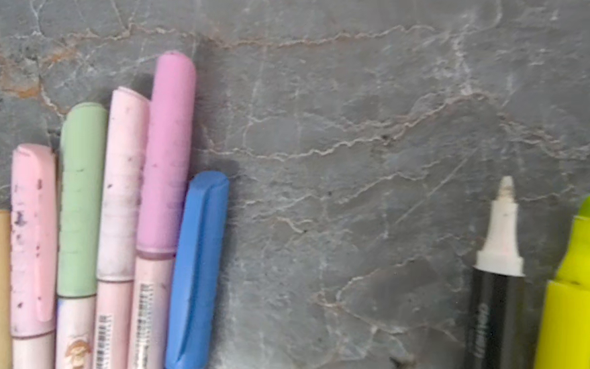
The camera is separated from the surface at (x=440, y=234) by 0.145 m.
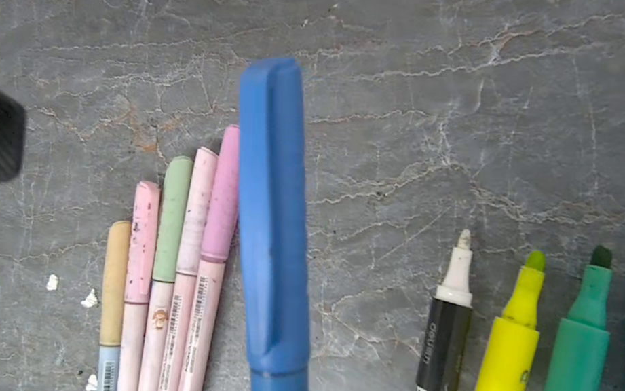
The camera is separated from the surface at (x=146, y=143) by 0.248 m.
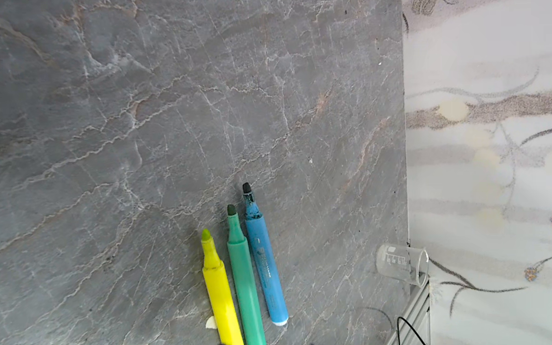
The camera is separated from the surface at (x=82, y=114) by 0.155 m.
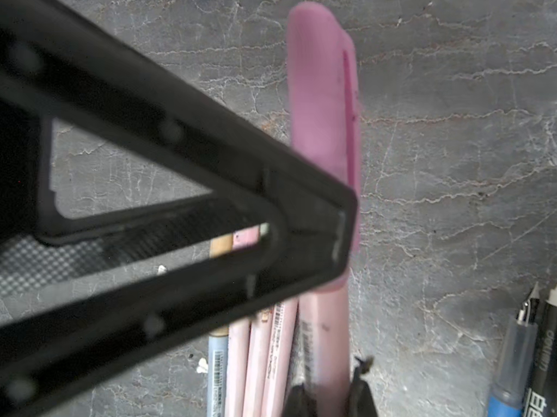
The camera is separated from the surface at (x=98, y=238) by 0.092 m.
